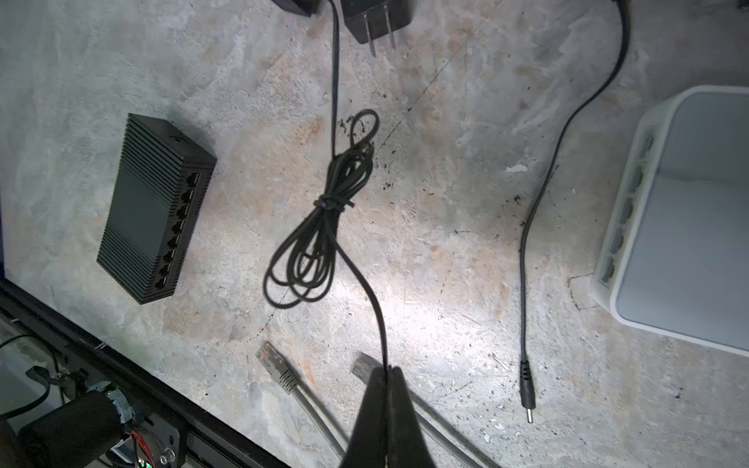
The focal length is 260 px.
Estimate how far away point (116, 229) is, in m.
0.235
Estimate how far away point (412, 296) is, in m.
0.184
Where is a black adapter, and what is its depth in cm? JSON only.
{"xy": [377, 16], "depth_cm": 14.9}
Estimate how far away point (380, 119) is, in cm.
17.5
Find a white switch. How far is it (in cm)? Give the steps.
Pixel: (689, 211)
Opposite edges: (670, 98), (670, 336)
Apparent size = 336 - 98 = 238 px
Actual size ≈ 10.2 cm
Distance from the camera = focal length * actual size / apparent size = 260 * 10.2 / 238 = 11.1 cm
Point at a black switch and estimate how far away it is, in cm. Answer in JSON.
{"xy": [153, 211], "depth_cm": 21.8}
